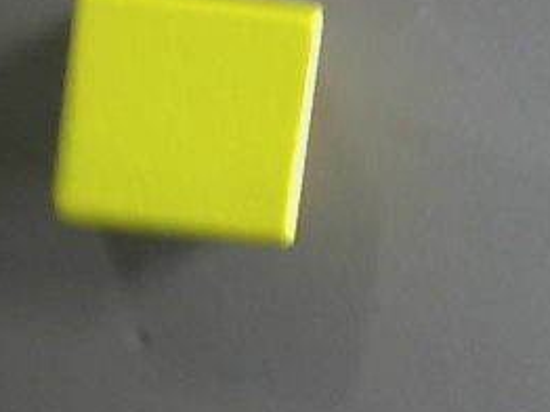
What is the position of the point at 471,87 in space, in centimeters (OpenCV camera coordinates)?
(5.1, -3.1, 25.4)

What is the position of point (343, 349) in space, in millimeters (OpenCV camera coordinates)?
(18, 38, 260)

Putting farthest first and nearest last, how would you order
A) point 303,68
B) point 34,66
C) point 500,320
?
point 500,320
point 34,66
point 303,68

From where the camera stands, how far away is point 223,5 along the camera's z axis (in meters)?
0.20

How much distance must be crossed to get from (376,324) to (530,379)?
45mm

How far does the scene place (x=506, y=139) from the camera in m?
0.26

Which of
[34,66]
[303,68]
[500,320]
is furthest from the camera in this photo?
[500,320]

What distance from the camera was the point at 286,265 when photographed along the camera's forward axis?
0.839 ft

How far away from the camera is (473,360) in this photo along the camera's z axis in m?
0.26

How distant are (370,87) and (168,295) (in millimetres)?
75

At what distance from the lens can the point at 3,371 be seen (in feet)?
0.83

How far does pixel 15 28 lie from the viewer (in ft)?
0.79

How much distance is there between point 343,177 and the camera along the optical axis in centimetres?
25.4

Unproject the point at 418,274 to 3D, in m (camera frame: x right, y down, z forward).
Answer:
(0.038, 0.018, 0.259)

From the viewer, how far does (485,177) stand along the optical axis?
0.26m

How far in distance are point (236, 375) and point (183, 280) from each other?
29 millimetres

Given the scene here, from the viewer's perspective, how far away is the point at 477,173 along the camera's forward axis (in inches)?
10.13

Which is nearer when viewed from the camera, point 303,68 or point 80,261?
point 303,68

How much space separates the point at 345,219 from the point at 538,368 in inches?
2.63

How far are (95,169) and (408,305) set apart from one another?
101 mm

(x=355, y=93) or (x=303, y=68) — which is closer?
(x=303, y=68)

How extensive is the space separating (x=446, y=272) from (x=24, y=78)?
0.12 m
